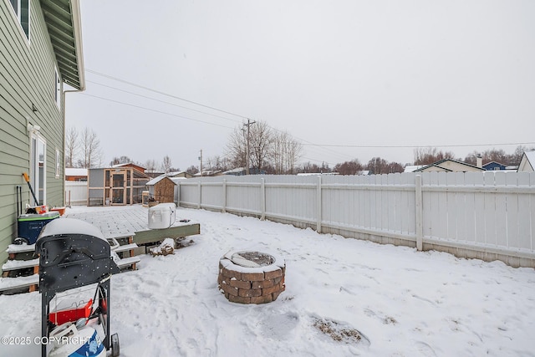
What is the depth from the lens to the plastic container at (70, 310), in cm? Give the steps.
Opposite edges: (48, 318), (92, 306)
True size across the view ≈ 33.4 cm
Size in the image = √((92 - 48)² + (318 - 306)²) = 46 px
Focal length ≈ 230 px
Distance = focal length · true size / size in the image = 230 · 33.4 / 46 = 167.0 cm
